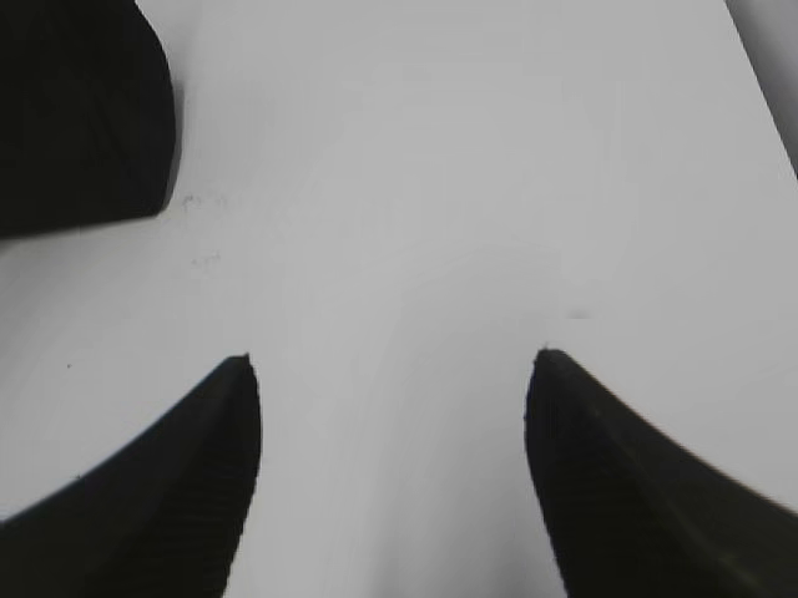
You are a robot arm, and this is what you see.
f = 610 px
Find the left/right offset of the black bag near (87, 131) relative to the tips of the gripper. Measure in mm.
Close to 189 millimetres left.
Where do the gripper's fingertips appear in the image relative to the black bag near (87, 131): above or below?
In the image, the gripper's fingertips are below the black bag near (87, 131).
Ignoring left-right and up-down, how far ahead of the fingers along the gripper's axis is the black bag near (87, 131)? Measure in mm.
It's 299 millimetres.
